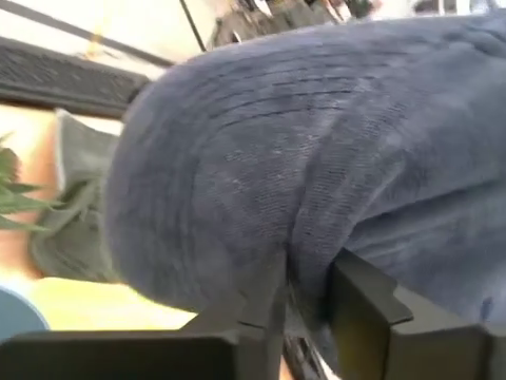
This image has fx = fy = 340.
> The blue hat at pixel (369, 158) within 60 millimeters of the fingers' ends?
Yes.
